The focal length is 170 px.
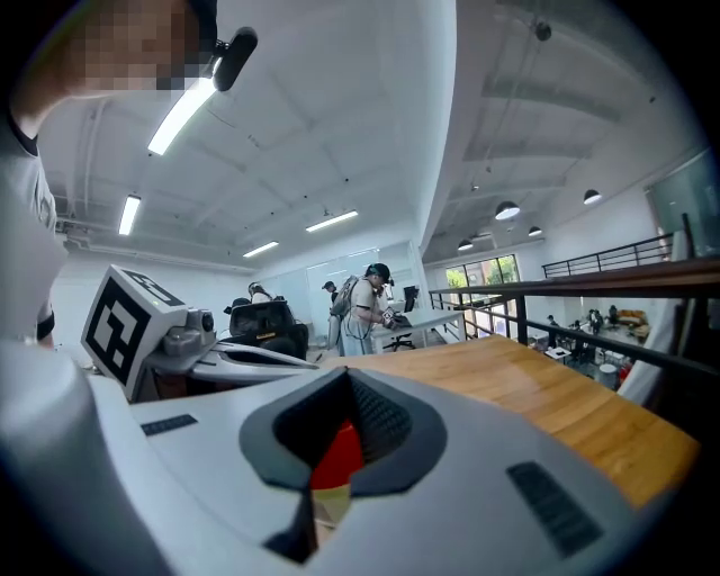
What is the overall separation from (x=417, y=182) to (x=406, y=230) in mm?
1752

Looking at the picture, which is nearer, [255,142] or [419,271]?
[255,142]

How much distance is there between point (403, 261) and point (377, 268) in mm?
3054

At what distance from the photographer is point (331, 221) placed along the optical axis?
3482 millimetres

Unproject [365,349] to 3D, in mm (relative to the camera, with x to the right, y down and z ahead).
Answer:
(143, 600, 1573)

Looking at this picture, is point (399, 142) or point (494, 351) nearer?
point (494, 351)

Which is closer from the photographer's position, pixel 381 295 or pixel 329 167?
pixel 381 295

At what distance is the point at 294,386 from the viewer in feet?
0.26

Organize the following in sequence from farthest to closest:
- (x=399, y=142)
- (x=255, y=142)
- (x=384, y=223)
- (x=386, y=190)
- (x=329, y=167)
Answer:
(x=384, y=223) → (x=386, y=190) → (x=329, y=167) → (x=399, y=142) → (x=255, y=142)

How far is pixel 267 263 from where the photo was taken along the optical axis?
17.421ft

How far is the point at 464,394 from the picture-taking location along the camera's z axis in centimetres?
38.0

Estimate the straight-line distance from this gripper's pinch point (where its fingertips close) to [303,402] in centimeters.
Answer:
4.2

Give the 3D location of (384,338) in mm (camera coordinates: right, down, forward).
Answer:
(310, 467, 1498)

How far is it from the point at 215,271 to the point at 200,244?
0.88 metres

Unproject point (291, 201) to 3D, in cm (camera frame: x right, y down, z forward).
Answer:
(-135.1, -198.1, 359.9)

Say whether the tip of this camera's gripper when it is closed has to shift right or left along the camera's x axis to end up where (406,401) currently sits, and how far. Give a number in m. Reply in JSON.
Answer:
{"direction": "right", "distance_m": 0.032}

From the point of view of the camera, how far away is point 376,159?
9.064 ft

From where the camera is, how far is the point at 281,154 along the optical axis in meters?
2.33

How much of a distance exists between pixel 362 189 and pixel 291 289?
3.37 m

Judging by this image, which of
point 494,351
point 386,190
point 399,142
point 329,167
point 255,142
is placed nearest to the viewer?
point 494,351

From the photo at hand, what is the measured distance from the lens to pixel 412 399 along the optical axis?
0.07 m

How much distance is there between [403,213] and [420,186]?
1.82m

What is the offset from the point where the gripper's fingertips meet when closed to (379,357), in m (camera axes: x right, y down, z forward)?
(0.165, 0.323, 0.756)

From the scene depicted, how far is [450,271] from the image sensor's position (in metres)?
5.17

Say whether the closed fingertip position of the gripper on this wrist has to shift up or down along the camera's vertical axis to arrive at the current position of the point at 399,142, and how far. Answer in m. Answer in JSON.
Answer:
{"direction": "up", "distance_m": 2.475}

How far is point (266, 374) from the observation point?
0.12 metres

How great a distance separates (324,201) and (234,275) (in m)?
3.54
